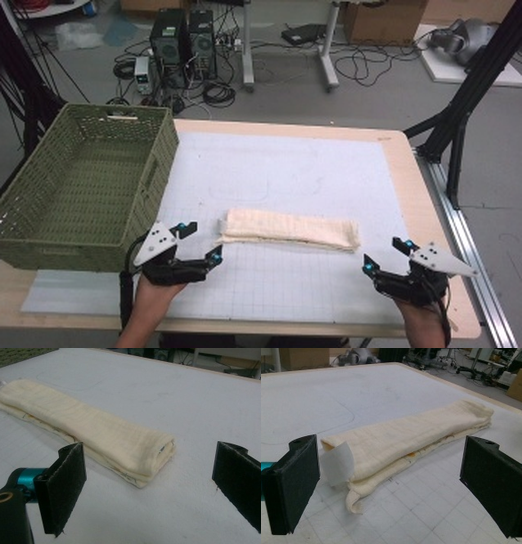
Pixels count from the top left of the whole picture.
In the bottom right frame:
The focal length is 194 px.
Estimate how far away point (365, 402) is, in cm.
35.5
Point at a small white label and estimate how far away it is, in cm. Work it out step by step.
Position in the image: (336, 462)
Edges: (332, 449), (346, 482)
Apparent size = sqrt((346 - 332)^2 + (482 - 449)^2) = 36 px
Actual size: about 3.2 cm
Distance = focal length * actual size / apparent size = 194 * 3.2 / 36 = 17.2 cm
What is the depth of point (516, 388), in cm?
257.6
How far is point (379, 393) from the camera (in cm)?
39.9
